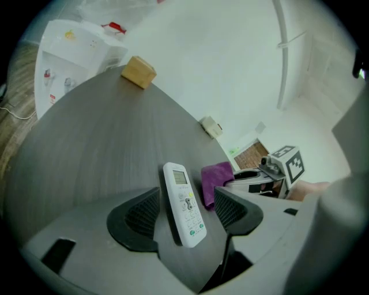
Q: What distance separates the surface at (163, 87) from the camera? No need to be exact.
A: 20 inches
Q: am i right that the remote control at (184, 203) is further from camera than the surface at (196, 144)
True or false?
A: false
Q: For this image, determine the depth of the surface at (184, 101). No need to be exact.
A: 26 inches
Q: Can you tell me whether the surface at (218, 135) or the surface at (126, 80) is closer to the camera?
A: the surface at (126, 80)
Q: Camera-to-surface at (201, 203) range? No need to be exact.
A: 7 inches
